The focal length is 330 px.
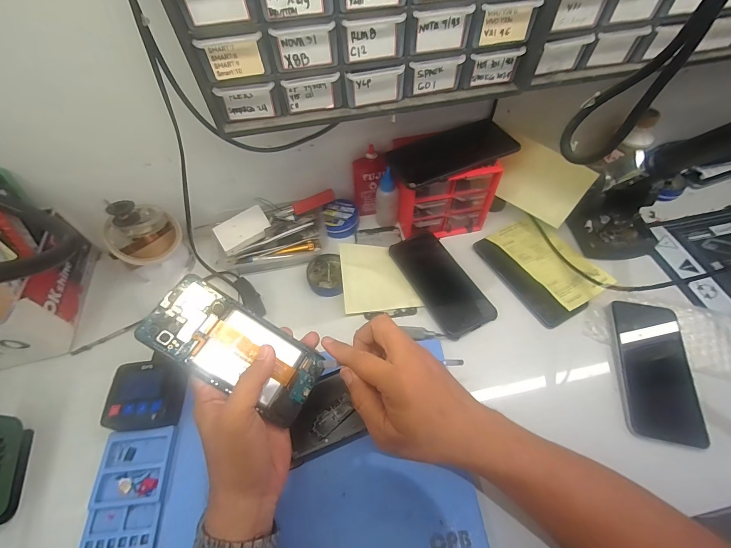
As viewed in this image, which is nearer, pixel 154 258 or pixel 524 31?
pixel 524 31

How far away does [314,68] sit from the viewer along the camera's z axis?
27.6 centimetres

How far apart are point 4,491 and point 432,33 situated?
58.5cm

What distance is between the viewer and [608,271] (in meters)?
0.477

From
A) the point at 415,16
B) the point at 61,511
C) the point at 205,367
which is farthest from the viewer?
the point at 61,511

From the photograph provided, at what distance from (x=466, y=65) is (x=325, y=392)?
356 millimetres

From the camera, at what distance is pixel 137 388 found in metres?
0.372

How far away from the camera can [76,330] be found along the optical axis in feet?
1.471

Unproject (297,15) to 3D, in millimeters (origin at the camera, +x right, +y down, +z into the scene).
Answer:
(-50, -189, 243)

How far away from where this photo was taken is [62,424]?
1.282 ft

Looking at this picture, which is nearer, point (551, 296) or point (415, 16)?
point (415, 16)

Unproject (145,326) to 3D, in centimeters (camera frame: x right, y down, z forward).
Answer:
(-19.2, 4.6, 29.2)

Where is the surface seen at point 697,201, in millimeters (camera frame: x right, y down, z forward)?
(561, -123, 564)

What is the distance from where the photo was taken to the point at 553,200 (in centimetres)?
48.9

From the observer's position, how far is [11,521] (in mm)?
331

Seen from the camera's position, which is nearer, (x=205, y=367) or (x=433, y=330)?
(x=205, y=367)

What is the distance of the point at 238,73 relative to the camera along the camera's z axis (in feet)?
0.877

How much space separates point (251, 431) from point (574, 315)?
15.90 inches

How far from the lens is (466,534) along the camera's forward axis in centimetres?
31.3

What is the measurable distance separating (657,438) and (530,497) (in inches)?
7.79

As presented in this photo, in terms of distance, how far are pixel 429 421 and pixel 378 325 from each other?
0.089m

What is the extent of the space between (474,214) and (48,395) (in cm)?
61.2

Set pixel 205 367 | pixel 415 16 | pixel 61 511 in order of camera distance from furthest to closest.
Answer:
pixel 61 511 → pixel 205 367 → pixel 415 16
